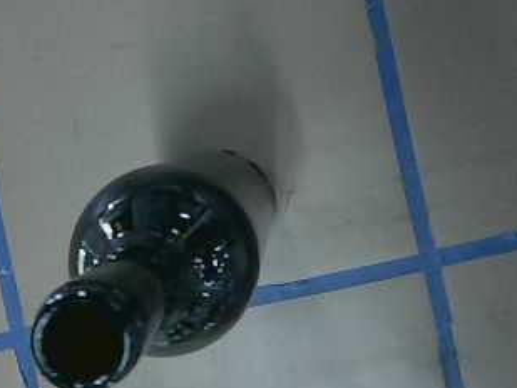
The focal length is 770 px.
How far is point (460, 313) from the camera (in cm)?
43.8
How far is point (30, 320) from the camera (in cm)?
45.3
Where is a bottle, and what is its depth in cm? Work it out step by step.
Pixel: (164, 245)
Edges: (72, 238), (241, 310)
Apparent span = sqrt((241 - 72)^2 + (310 - 238)^2) = 184 px
True span: about 6.8 cm
Depth = focal length * true span / apparent span = 770 * 6.8 / 184 = 28.5 cm
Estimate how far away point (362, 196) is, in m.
0.438
